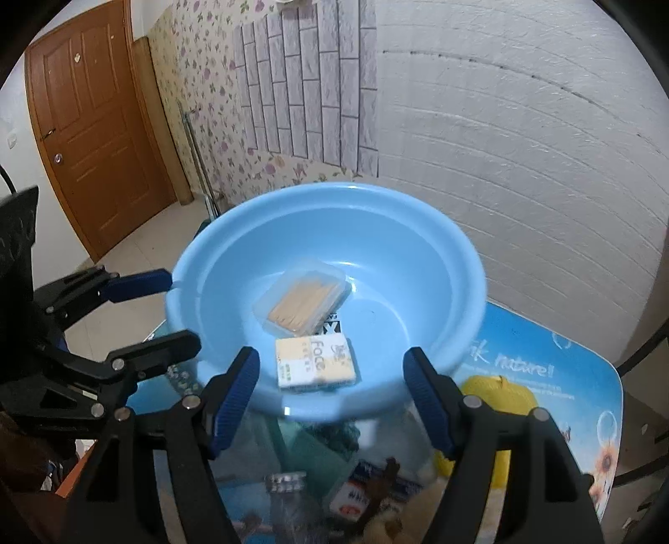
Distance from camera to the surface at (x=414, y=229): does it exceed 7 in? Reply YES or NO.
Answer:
YES.
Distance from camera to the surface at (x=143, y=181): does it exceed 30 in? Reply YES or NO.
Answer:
YES.
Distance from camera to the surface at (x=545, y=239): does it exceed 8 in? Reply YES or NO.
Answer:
YES.
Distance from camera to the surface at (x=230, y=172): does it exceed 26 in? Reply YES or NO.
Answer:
YES.
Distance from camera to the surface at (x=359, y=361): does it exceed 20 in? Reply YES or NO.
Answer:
NO.
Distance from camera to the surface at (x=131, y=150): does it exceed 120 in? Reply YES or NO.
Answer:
NO.
